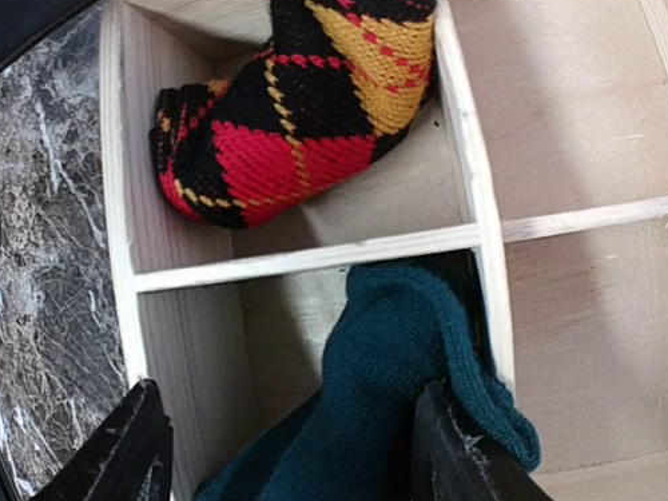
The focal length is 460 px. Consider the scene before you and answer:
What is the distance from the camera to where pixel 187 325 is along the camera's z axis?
0.368ft

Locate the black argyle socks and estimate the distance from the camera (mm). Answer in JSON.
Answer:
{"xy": [302, 100], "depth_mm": 95}

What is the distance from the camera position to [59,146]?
0.550 feet

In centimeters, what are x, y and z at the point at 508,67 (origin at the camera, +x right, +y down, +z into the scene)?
(5.3, -5.4, 12.3)

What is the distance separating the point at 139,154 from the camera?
103 millimetres

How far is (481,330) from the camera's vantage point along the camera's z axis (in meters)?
0.084

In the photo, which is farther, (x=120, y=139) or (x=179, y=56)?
(x=179, y=56)

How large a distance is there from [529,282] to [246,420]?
9.2 cm

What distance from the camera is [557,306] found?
0.391 feet

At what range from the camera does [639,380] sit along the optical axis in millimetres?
113

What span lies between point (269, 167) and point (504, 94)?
0.243ft

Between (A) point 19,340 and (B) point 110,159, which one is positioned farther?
(A) point 19,340

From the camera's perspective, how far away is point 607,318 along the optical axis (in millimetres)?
115

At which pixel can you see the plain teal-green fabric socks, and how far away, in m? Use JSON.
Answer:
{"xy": [369, 421], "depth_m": 0.084}

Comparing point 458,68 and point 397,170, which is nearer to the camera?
point 458,68

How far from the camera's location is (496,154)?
12.4 centimetres

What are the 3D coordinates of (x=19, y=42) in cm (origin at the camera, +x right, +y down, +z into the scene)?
(-6.5, -4.4, 7.3)

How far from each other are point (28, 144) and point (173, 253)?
12.8 cm
